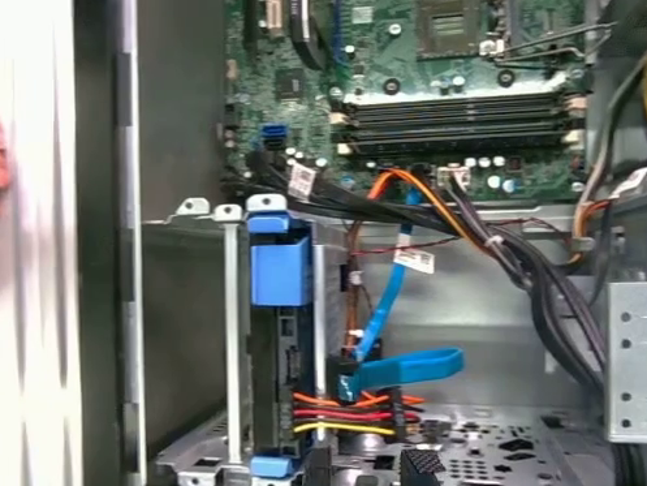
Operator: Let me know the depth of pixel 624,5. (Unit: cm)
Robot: Estimated at 29.0 cm.
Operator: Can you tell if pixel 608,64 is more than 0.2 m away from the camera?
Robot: yes
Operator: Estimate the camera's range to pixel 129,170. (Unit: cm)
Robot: Estimated at 23.0 cm.
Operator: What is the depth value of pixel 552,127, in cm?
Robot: It's about 32.9 cm away.
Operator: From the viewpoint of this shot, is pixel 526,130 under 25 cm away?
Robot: no
